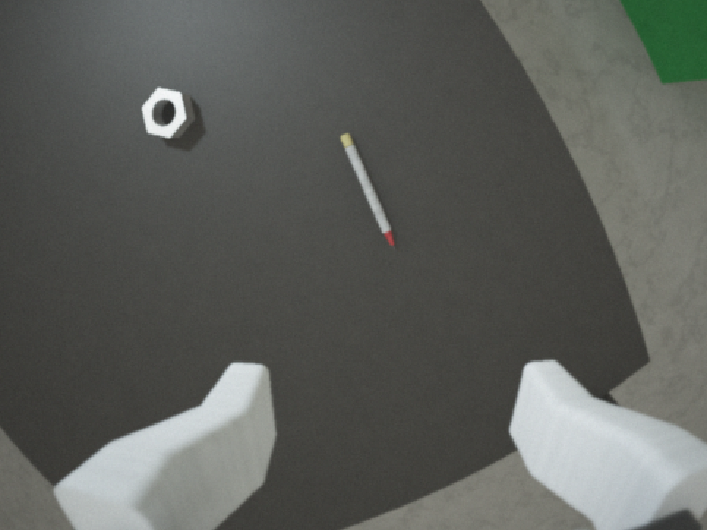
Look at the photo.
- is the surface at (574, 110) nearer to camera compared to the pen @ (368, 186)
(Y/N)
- N
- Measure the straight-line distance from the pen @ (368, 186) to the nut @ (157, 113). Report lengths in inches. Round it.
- approx. 8 inches
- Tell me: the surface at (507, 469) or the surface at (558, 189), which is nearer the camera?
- the surface at (558, 189)
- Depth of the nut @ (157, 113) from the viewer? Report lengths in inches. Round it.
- approx. 12 inches
